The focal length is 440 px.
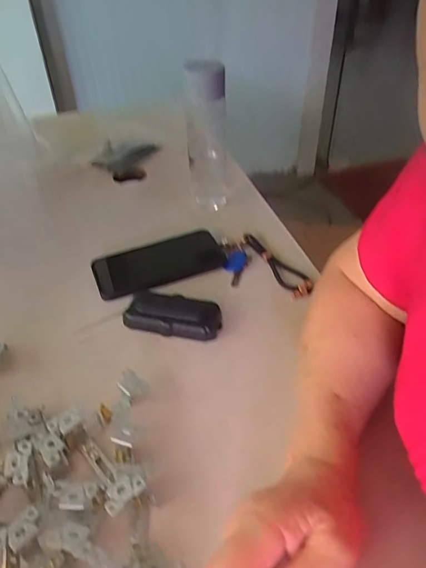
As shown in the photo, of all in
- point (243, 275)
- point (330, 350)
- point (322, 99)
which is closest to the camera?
point (330, 350)

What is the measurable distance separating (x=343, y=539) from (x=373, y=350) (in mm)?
173

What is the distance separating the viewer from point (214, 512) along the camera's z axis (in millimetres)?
346

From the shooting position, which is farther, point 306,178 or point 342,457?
point 306,178

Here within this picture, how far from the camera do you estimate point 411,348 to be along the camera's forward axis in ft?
0.970

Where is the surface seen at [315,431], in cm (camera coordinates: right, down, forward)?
(7.9, 11.4, 33.9)

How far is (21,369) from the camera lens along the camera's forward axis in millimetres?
461

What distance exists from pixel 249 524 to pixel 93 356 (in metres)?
0.287

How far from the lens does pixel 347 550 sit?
254 mm

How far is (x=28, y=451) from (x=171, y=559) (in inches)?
5.66

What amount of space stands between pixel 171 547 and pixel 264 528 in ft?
0.364

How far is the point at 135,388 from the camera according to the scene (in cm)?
41.5

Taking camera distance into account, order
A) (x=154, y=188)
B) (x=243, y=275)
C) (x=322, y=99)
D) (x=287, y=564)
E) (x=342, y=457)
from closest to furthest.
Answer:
(x=287, y=564) < (x=342, y=457) < (x=243, y=275) < (x=154, y=188) < (x=322, y=99)

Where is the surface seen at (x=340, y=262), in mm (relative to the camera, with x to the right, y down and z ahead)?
(133, -23, 456)

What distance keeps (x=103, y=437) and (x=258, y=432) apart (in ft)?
0.465

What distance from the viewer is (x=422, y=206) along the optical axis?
0.304m

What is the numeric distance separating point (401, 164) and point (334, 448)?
8.394ft

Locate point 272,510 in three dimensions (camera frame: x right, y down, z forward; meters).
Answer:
(0.036, 0.135, 0.262)

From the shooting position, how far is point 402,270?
0.318 m

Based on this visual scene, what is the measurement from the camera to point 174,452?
15.04 inches

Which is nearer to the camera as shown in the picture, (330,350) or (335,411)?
(335,411)

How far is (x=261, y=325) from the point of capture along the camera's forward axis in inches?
19.60

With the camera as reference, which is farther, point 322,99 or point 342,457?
point 322,99
